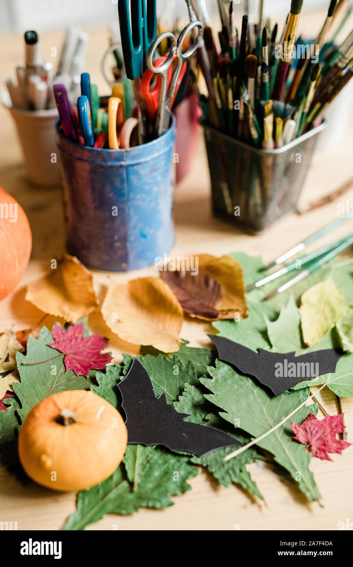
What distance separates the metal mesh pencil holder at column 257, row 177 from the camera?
roughly 72.2 cm

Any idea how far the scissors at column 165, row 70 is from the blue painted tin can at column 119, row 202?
roughly 12.0 cm

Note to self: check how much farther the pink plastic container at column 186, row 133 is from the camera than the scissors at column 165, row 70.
roughly 17.5 cm

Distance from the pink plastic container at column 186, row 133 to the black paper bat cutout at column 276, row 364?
roughly 29.2 cm

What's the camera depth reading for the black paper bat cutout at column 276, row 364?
roughly 62.3 cm

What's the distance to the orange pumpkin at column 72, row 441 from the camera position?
roughly 52.5 cm

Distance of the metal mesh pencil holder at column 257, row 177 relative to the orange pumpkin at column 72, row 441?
roughly 32.0 cm

